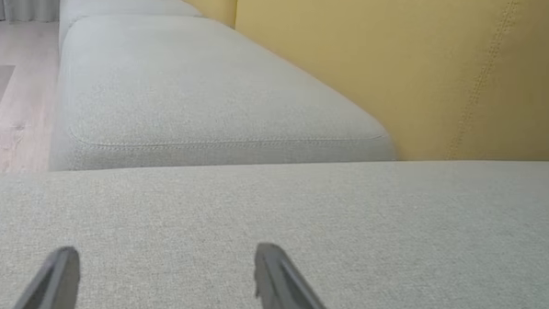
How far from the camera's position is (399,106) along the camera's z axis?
0.893 meters

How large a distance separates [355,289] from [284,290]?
0.261m

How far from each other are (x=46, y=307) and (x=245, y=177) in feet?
1.391

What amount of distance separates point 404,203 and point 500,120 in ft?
1.324

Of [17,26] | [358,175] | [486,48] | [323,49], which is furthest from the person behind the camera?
[17,26]

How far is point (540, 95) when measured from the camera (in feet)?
2.612

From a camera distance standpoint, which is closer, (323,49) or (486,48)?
(486,48)

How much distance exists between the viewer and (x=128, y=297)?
285 mm

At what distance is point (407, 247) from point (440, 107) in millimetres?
477

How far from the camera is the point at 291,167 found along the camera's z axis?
54.1cm

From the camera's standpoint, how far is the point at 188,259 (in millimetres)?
333

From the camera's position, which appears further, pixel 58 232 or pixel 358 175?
pixel 358 175

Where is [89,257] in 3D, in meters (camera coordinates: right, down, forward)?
(-0.138, 0.077, 0.317)

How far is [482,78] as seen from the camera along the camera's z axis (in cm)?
77.4

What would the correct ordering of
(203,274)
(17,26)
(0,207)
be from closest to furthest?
(203,274)
(0,207)
(17,26)

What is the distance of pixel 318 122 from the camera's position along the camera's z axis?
0.788m

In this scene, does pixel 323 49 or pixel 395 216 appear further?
pixel 323 49

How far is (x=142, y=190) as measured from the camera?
17.08 inches

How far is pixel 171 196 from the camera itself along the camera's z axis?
428 millimetres

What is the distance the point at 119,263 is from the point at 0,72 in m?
2.185

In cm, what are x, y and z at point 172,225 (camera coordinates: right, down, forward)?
(-8.5, 6.0, 37.5)

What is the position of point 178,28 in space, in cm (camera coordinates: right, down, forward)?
(-27.6, -36.5, 133.3)

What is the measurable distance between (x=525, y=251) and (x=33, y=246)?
0.407 metres
